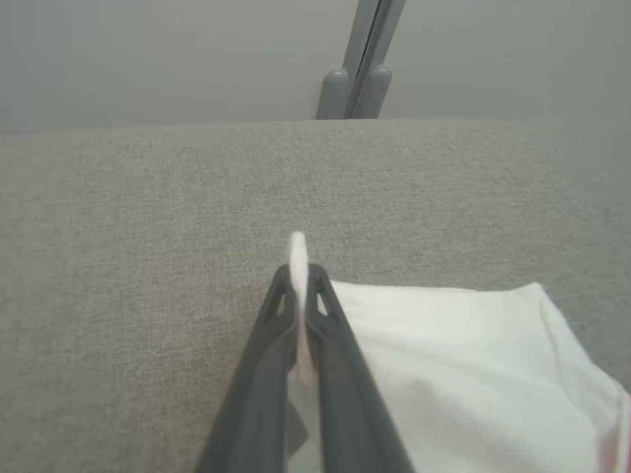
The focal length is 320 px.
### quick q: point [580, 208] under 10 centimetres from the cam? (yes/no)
No.

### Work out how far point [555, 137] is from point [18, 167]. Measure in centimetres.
Best guess: 37.2 centimetres.

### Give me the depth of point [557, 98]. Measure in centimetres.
Looks like 62.1 centimetres.

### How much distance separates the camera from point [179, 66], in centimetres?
Maybe 39.2 centimetres.

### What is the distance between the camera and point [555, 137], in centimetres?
The depth is 26.8 centimetres.

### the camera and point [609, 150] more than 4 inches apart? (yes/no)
Yes.

